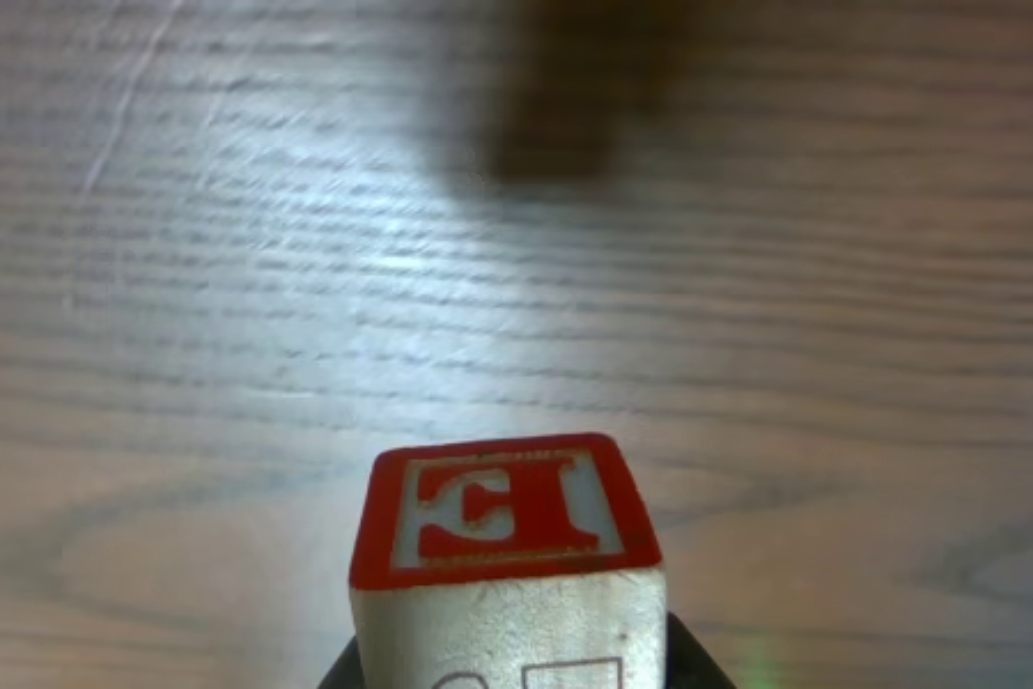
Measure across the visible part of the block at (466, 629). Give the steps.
Real span ≈ 2.9 cm
Edge pixels: (359, 638), (663, 613)
Apparent span = √((663 - 359)² + (638 - 613)²) = 305 px
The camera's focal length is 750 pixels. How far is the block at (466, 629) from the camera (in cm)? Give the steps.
Distance from the camera = focal length × real span / apparent span = 750 × 2.9 / 305 = 7.1 cm
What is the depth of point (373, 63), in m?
0.103
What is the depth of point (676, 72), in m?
0.105
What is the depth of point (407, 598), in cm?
7.0
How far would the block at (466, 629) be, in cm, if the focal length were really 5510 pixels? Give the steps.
Distance from the camera = focal length × real span / apparent span = 5510 × 2.9 / 305 = 52.4 cm
